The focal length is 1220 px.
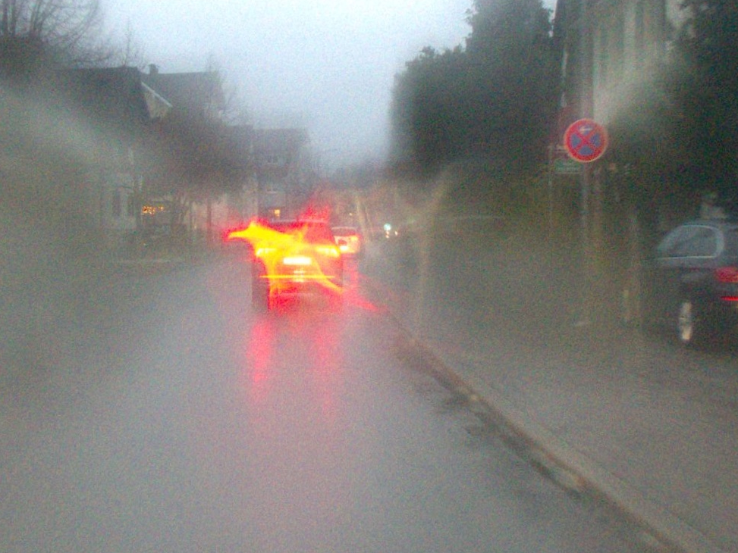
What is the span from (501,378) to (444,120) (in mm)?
29062

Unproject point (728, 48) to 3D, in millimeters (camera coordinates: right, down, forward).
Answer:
(5416, -3301, 18811)

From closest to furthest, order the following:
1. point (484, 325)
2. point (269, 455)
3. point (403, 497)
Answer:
point (403, 497) < point (269, 455) < point (484, 325)

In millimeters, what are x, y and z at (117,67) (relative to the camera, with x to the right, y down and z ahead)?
(-8277, -6567, 39608)

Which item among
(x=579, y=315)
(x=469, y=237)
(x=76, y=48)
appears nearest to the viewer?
(x=579, y=315)

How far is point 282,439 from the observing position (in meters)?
9.00

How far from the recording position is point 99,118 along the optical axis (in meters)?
38.2

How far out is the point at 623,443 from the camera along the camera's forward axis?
865cm

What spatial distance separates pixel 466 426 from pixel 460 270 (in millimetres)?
24052

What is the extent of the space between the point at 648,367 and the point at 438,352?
9.58 feet

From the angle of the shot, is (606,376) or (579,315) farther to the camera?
(579,315)

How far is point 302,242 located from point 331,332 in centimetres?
172

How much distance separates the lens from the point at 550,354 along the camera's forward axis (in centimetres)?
1417

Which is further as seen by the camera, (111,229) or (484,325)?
(111,229)

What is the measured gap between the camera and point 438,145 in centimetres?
4095

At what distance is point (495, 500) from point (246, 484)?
4.86 feet

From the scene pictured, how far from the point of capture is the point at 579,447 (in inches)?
343

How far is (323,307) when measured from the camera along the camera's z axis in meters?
23.1

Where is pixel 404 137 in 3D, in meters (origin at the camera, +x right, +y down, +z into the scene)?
(1.21, -4.53, 41.84)

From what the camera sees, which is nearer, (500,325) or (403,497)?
(403,497)

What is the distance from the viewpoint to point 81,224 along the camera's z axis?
231ft

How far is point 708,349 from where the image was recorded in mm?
14058

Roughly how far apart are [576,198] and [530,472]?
1884 centimetres
